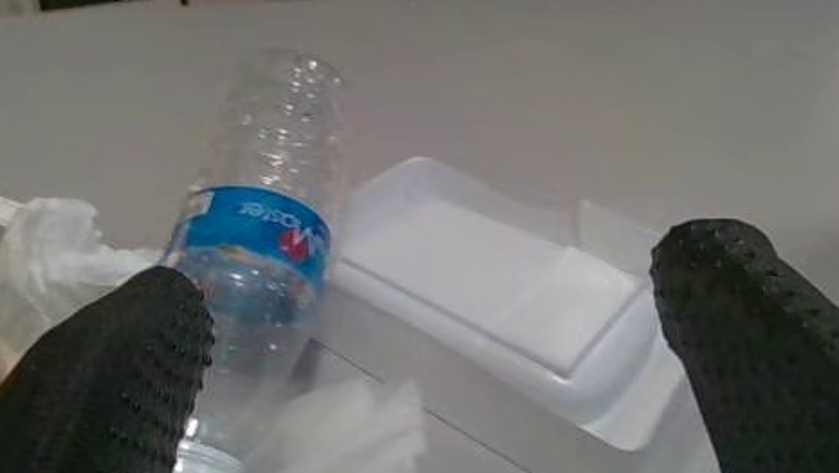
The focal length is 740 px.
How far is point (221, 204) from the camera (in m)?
0.236
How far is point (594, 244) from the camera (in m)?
0.287
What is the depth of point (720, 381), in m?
0.085
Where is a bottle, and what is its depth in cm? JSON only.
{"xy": [255, 230], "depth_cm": 23.0}
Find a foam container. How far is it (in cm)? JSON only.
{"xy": [491, 298], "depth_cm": 25.5}
